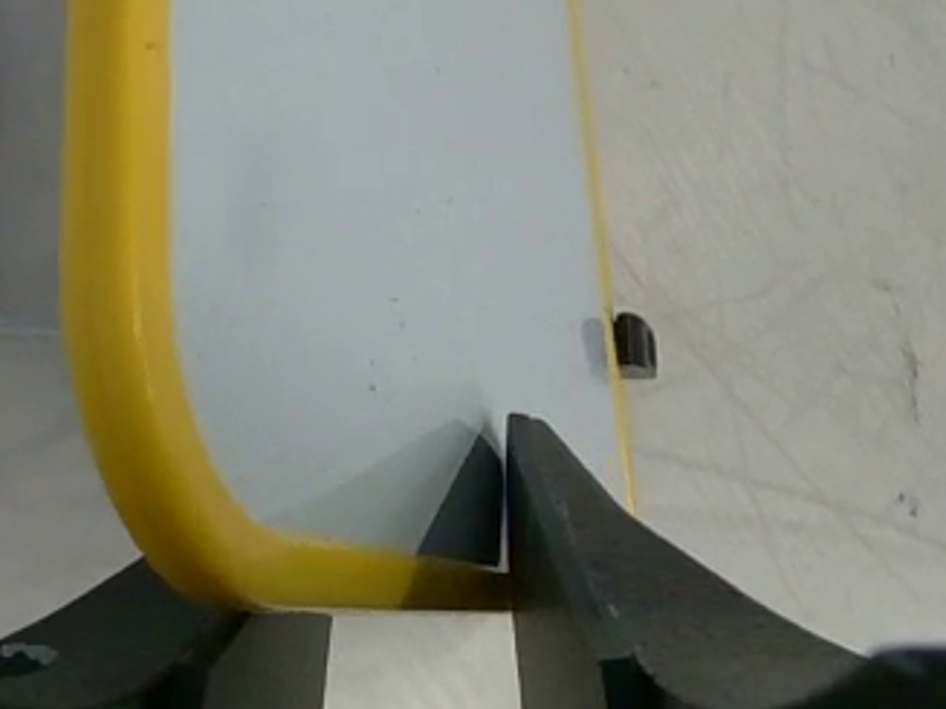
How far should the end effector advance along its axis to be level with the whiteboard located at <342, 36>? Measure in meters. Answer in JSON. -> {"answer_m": 0.018}
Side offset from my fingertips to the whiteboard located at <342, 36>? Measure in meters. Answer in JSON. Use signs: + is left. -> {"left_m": 0.008}
